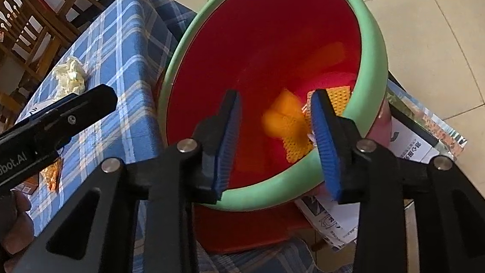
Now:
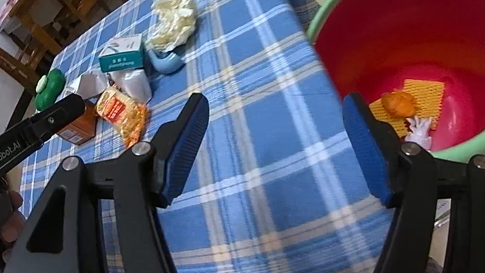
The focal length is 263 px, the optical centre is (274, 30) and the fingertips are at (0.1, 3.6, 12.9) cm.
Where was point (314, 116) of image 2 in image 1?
[136, 156]
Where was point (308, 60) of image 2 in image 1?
[138, 106]
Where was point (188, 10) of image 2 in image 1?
[74, 73]
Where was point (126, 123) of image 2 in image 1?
[47, 171]
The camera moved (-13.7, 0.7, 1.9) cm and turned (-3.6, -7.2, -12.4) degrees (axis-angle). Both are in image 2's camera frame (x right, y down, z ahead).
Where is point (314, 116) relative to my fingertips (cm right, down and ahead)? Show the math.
In image 1: (136, 156)
Lens distortion: too large to triangulate
Depth by eye ~ 17.7 cm
Right of the camera ~ 2.9 cm
Down from the camera ~ 6.1 cm
From the fingertips = (right, down, depth) - fingertips = (2.9, 6.1, 17.7) - (0.1, 3.6, 12.9) = (2.8, 2.5, 4.8) cm
Would the fingertips close on that exact spot? no
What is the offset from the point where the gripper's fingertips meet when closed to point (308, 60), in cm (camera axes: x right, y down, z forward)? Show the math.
In image 1: (138, 106)
Lens distortion: too large to triangulate
Depth by eye ~ 21.4 cm
Right of the camera = (x - centre x) * depth / focal length = (308 - 274) * 21.4 / 263 = 2.8 cm
Down from the camera = (y - centre y) * depth / focal length = (60 - 30) * 21.4 / 263 = 2.4 cm
From the fingertips = (right, down, depth) - fingertips = (2.8, 2.4, 21.4) - (0.1, 3.6, 12.9) = (2.7, -1.2, 8.5) cm
Would the fingertips close on that exact spot? no
